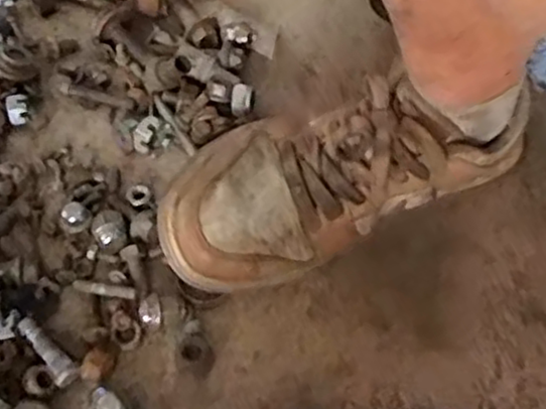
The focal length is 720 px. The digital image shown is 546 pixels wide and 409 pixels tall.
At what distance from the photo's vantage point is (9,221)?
1.574 ft

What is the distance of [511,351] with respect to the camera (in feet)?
1.50

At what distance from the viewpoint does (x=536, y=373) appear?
1.455ft

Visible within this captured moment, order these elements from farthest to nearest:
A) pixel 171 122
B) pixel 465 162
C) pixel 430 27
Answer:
pixel 171 122 > pixel 465 162 > pixel 430 27

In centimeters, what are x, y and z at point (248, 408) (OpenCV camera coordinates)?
(-1.5, 11.8, 42.1)

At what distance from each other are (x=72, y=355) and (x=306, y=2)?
1.140 feet

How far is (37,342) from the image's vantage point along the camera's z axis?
16.53 inches

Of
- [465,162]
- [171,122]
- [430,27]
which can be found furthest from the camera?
[171,122]

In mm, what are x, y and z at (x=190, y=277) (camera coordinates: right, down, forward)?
(-49, 44, 433)

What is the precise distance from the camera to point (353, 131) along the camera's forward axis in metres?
0.41

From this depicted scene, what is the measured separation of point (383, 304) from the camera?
45.9 centimetres

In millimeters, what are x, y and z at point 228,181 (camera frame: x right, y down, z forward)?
(-27, -14, 432)

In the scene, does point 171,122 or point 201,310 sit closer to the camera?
point 201,310

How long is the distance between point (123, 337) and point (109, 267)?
0.05 meters

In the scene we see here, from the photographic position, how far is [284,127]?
46.1cm

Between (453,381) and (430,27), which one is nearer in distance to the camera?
(430,27)

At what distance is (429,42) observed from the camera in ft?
1.05

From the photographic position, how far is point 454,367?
1.469ft

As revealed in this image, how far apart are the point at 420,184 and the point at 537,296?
0.12 meters

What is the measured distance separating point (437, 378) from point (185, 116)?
0.804 ft

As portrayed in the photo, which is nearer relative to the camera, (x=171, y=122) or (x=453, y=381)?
(x=453, y=381)

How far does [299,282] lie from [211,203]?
0.09 meters

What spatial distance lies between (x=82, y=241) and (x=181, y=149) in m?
0.10
